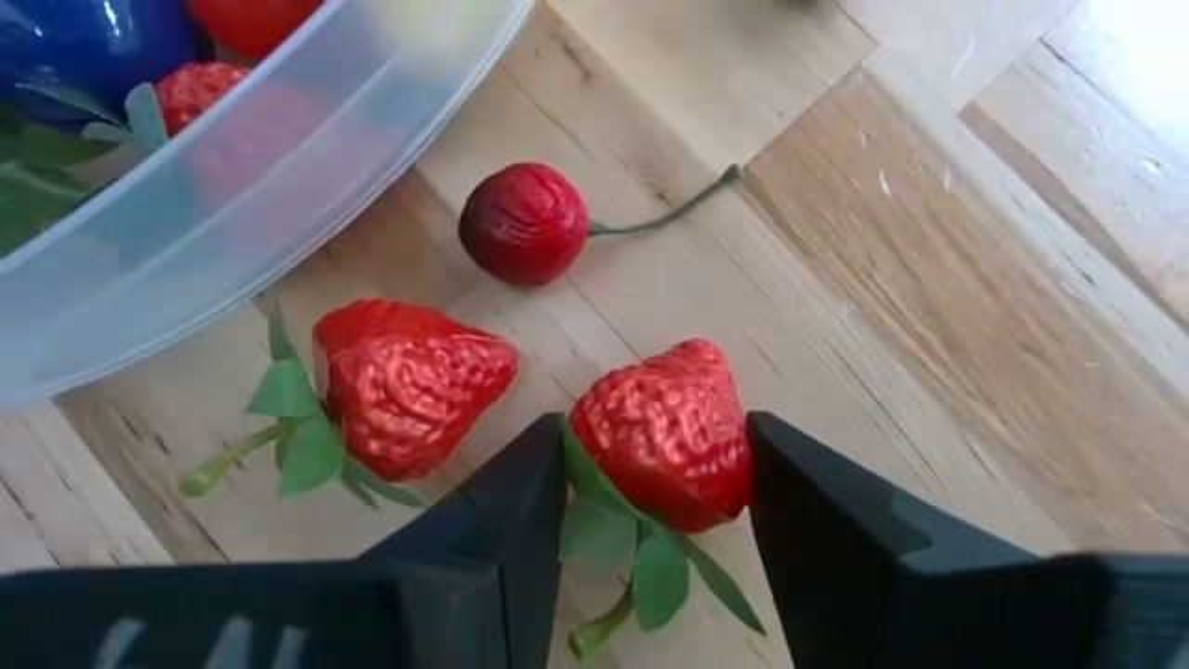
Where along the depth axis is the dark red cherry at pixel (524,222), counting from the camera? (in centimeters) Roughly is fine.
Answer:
11 centimeters.
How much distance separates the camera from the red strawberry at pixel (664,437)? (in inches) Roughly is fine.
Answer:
4 inches.
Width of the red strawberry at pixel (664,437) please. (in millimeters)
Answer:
24 millimeters.
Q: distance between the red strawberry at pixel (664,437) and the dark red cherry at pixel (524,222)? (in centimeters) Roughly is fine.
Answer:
4 centimeters.
